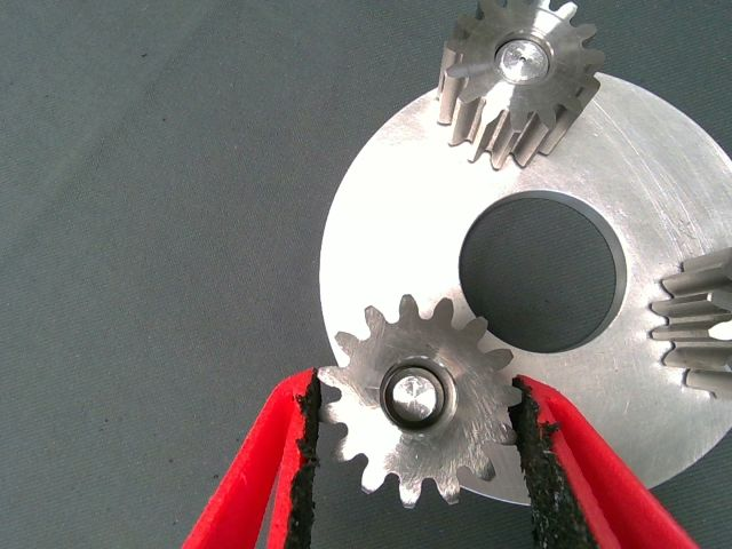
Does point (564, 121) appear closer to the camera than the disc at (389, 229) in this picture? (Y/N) Y
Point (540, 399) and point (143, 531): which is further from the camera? Point (143, 531)
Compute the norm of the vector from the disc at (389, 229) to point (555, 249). About 5.2 cm
